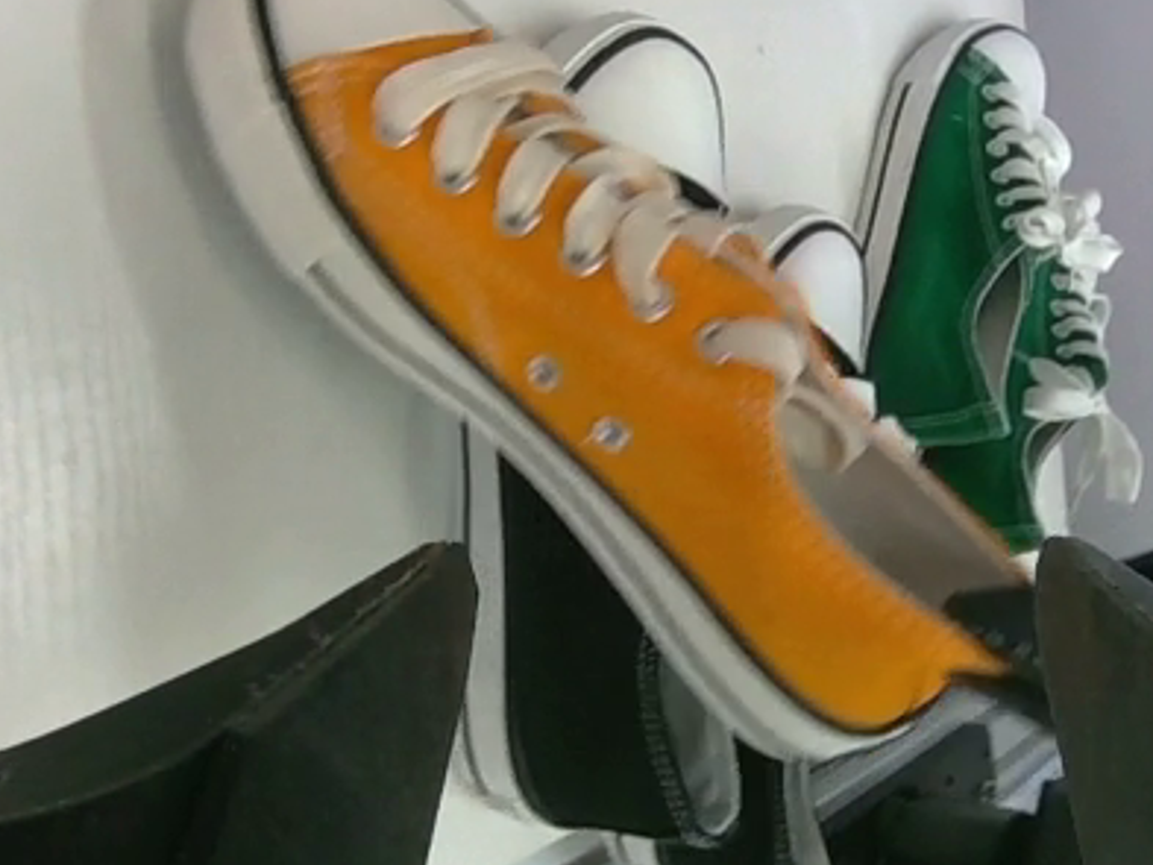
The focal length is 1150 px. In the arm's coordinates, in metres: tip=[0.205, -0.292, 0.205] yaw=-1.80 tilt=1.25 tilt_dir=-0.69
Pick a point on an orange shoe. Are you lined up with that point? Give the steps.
Orange shoe: at (418, 171)
Where the gripper would land if it went straight down: (108, 583)
Gap right in the picture ≈ 0.025 m
Gap up in the picture ≈ 0.089 m
Picture right, in the arm's axes = (cos(yaw), sin(yaw)) = (cos(-1.80), sin(-1.80)) = (-0.227, -0.974)
Picture up, in the arm's axes = (-sin(yaw), cos(yaw)) = (0.974, -0.227)
Move = gap right · picture right + gap up · picture up = 0.025 · (-0.227, -0.974) + 0.089 · (0.974, -0.227) = (0.081, -0.045) m
New position = tip + move = (0.205, -0.292) + (0.081, -0.045) = (0.286, -0.337) m
Length of the move = √(0.081² + (-0.045)²) = 0.093 m
Lined up (within 0.02 m)? 0.093 ≥ 0.02, so no
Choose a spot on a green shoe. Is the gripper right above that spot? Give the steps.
Green shoe: at (957, 215)
Where the gripper would land if it went straight down: (108, 583)
Gap right in the picture ≈ 0.329 m
Gap up in the picture ≈ 0.166 m
Picture right, in the arm's axes = (cos(yaw), sin(yaw)) = (cos(-1.80), sin(-1.80)) = (-0.227, -0.974)
Picture up, in the arm's axes = (-sin(yaw), cos(yaw)) = (0.974, -0.227)
Move = gap right · picture right + gap up · picture up = 0.329 · (-0.227, -0.974) + 0.166 · (0.974, -0.227) = (0.087, -0.358) m
New position = tip + move = (0.205, -0.292) + (0.087, -0.358) = (0.292, -0.650) m
Length of the move = √(0.087² + (-0.358)²) = 0.368 m
Lined up (within 0.02 m)? 0.368 ≥ 0.02, so no
